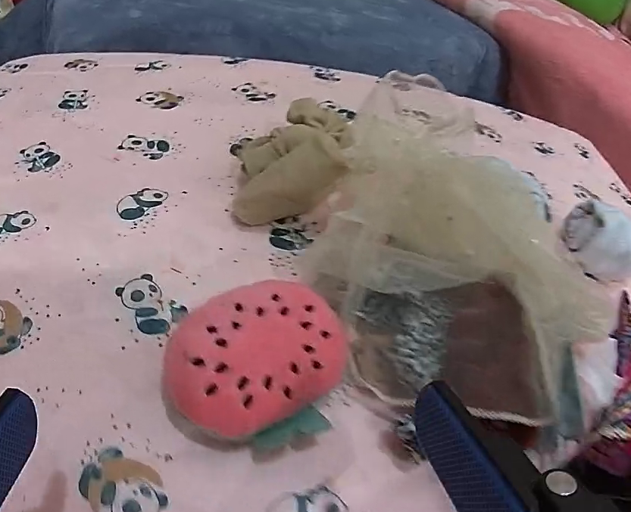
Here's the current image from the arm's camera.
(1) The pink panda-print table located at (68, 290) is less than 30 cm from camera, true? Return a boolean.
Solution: true
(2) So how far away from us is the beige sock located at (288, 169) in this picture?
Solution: roughly 23.8 cm
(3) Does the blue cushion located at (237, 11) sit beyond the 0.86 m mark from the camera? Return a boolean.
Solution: false
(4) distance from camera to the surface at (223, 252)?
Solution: roughly 24.3 cm
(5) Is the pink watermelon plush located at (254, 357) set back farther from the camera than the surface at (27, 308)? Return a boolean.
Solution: false
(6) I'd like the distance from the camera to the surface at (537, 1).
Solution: roughly 84.5 cm
